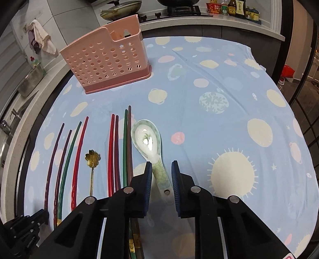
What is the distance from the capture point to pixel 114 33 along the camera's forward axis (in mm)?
214

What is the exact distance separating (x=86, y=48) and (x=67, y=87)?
0.787 feet

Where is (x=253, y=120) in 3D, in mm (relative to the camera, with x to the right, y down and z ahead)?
(150, -17, 163)

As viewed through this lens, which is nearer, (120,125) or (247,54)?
(120,125)

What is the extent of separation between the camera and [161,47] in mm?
362

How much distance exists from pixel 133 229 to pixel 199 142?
0.140 meters

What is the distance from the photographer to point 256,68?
235mm

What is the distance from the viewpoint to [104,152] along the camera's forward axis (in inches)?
7.17

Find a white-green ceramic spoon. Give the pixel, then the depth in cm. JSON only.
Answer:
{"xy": [145, 138], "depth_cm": 16.7}

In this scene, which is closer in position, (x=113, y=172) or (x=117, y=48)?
(x=113, y=172)

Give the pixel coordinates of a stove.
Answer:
(184,11)

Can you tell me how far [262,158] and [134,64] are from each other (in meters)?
0.284

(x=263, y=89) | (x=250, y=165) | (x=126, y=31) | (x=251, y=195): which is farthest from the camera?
(x=126, y=31)

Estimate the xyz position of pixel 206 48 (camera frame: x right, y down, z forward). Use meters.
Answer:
(0.142, -0.253, 0.318)

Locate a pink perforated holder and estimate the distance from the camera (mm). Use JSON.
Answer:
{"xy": [105, 64], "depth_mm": 227}

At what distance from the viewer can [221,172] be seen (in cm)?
13.5

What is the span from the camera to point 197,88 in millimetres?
219

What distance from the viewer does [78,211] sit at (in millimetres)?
53

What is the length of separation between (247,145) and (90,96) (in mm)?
342

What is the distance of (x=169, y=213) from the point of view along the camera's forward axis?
0.397ft
